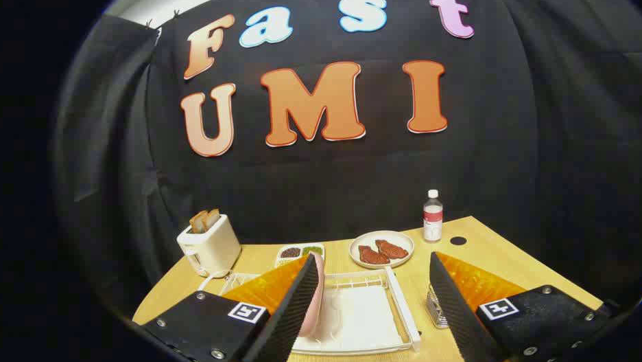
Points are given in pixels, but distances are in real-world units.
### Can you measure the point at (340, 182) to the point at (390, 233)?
0.261 metres.

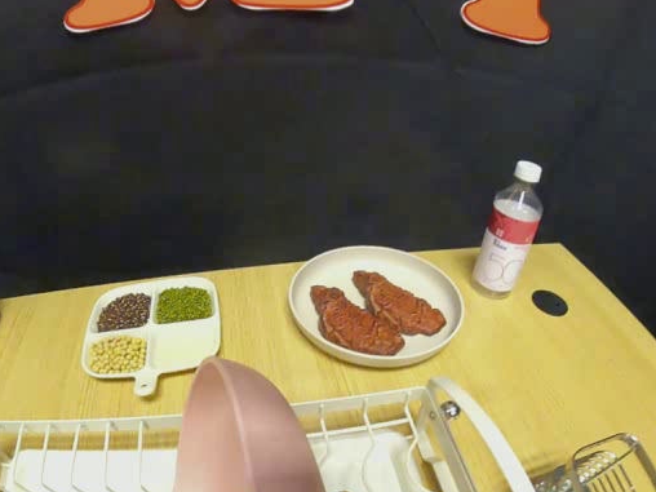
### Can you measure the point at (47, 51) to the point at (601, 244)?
0.982 metres.

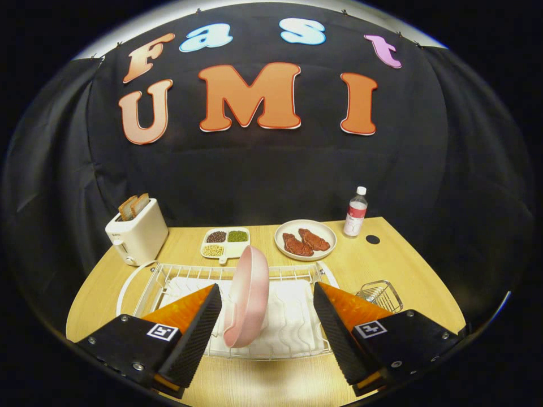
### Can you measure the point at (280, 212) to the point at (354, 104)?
0.569 metres.

